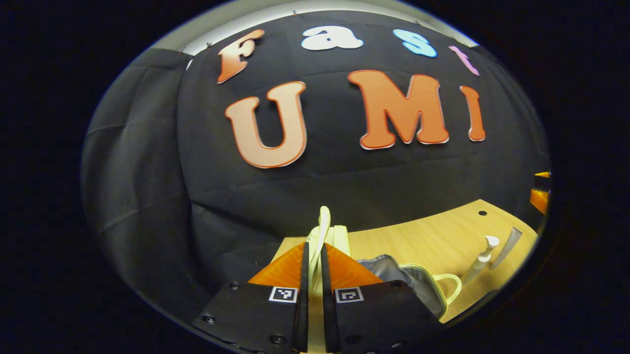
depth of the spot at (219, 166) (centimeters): 59
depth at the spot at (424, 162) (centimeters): 54
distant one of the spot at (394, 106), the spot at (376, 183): spot at (376, 183)
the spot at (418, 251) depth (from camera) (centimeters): 41
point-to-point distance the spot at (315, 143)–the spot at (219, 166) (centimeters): 42
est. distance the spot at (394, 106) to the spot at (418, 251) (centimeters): 60
